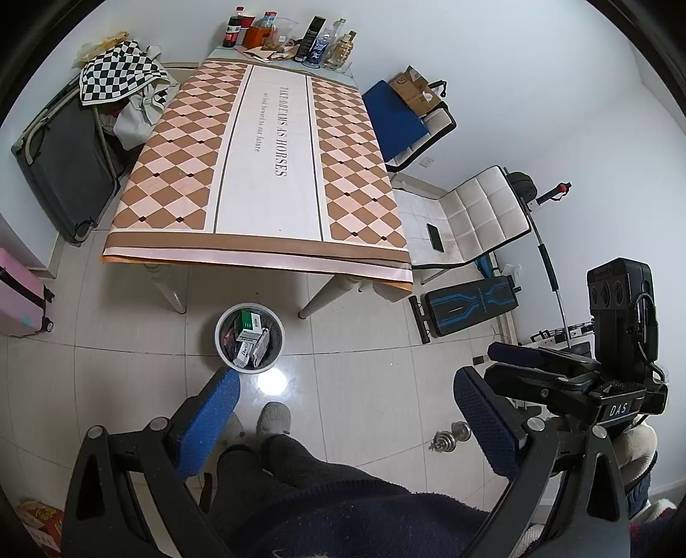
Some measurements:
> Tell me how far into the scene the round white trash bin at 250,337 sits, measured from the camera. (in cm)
88.9
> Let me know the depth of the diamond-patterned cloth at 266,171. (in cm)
49.1
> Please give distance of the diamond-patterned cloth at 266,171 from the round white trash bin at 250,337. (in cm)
60.1
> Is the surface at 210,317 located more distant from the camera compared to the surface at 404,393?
Nope
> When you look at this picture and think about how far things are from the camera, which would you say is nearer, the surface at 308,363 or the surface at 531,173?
surface at 308,363
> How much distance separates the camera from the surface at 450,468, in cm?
121.4
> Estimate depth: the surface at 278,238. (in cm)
46.1
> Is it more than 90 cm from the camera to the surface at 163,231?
Nope
